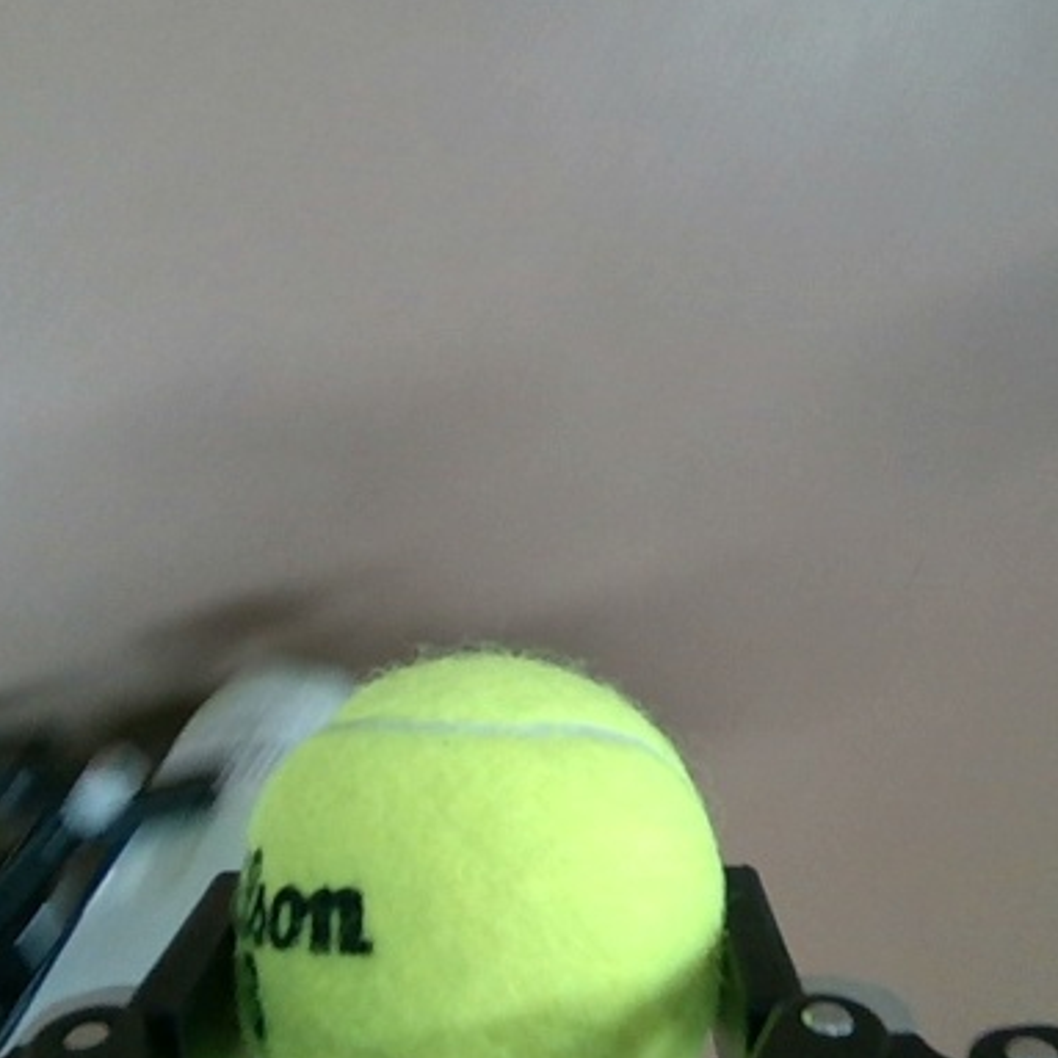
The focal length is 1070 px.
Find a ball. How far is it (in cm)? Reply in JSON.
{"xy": [479, 901], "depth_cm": 11.9}
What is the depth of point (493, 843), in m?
0.12
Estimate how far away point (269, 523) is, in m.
0.41
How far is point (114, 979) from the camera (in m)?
0.26
